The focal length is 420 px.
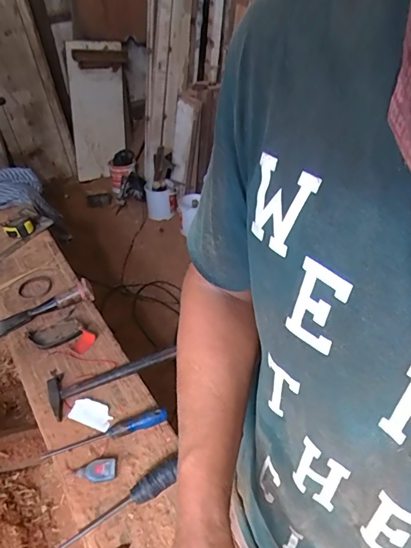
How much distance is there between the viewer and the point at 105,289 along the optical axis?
2.017 meters

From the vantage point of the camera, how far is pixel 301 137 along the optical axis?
0.250m

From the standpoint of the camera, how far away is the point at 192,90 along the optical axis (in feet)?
7.990

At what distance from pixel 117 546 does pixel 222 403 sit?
1.313 ft

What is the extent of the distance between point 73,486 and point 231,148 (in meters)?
0.627

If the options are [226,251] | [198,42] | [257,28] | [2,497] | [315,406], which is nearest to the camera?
[257,28]

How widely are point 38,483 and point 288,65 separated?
0.956 metres

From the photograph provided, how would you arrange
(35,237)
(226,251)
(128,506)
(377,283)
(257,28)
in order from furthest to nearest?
(35,237) → (128,506) → (226,251) → (257,28) → (377,283)

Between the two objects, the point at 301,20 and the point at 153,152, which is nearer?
the point at 301,20

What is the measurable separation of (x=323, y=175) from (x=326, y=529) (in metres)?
0.276

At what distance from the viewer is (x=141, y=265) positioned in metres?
2.314

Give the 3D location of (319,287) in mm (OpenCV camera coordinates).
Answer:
(70, 8, 258)

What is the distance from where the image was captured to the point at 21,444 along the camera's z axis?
36.37 inches

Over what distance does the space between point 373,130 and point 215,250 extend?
0.205 metres

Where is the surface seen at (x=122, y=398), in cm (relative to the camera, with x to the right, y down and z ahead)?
(-16.0, 24.0, 81.2)

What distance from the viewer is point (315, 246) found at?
25.3 cm

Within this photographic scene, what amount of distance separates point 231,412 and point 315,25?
12.30 inches

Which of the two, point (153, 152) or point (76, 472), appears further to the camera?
point (153, 152)

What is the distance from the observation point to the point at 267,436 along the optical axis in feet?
1.246

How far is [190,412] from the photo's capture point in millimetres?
391

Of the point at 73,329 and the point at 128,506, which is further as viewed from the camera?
the point at 73,329

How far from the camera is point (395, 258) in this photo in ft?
0.711

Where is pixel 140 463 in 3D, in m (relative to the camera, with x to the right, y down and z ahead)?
(-0.110, 0.322, 0.716)
